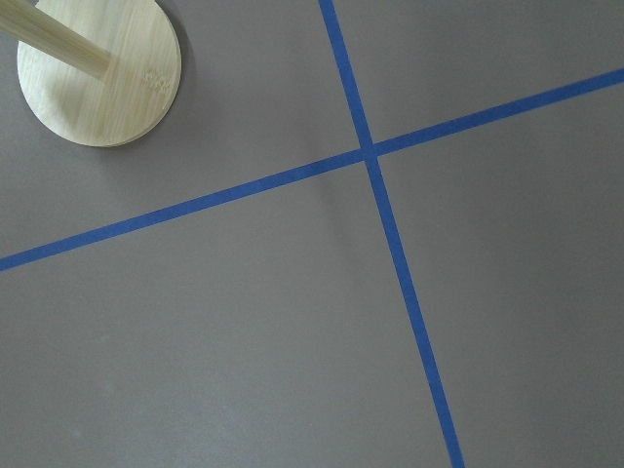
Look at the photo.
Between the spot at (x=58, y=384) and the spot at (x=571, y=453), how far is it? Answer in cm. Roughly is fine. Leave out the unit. 43
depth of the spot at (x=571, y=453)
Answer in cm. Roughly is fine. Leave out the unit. 36
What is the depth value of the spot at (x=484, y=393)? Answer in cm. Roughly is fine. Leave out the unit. 36
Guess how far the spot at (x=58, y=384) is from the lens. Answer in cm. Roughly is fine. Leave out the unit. 38
